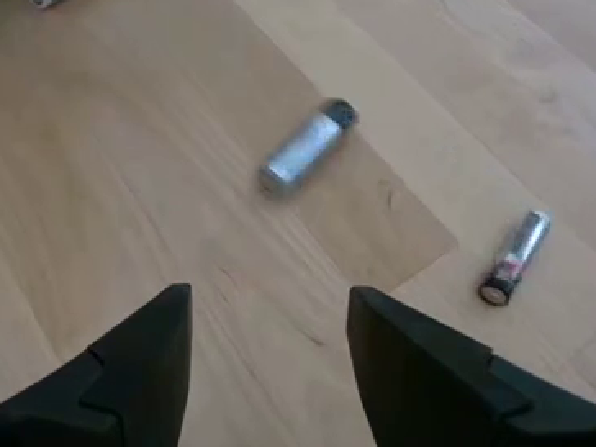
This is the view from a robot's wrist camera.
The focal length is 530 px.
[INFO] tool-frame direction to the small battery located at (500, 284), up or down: down
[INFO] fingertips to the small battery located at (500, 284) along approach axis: 71 millimeters
